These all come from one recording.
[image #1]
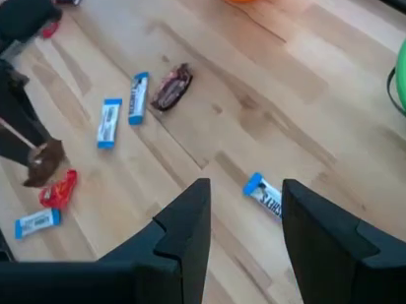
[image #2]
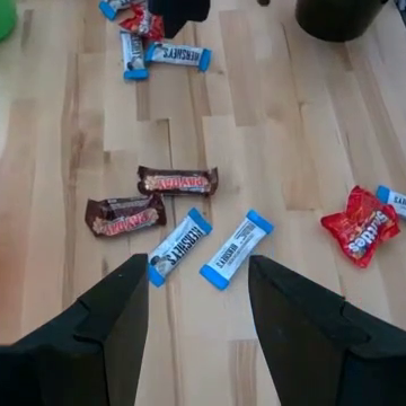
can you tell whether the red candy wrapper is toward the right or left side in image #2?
right
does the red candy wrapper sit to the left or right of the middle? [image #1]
left
